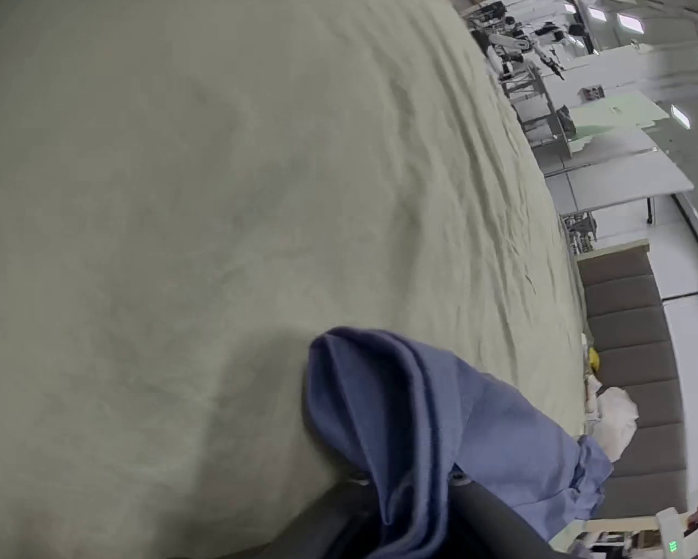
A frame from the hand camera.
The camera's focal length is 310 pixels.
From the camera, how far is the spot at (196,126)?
The camera is 84 millimetres from the spot at (196,126).
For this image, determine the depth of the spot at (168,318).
Approximately 70 millimetres.
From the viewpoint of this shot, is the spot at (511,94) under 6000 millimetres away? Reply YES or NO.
YES.
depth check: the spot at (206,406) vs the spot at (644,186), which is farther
The spot at (644,186) is the farther one.
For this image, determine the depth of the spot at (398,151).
About 168 millimetres from the camera.
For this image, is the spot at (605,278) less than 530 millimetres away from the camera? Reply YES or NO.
NO.
